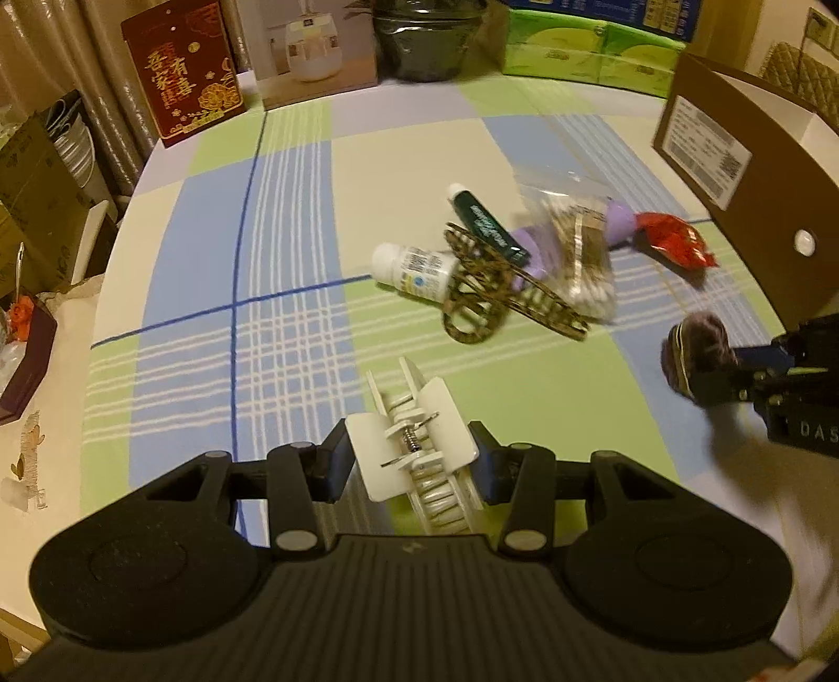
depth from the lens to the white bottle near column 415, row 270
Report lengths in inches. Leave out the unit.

8.0

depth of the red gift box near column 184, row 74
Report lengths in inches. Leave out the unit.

10.8

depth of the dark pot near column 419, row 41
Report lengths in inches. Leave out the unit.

12.3

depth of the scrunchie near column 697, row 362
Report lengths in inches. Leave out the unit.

6.5

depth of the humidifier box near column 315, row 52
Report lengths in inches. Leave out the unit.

12.2

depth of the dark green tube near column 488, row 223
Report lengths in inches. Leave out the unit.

9.0

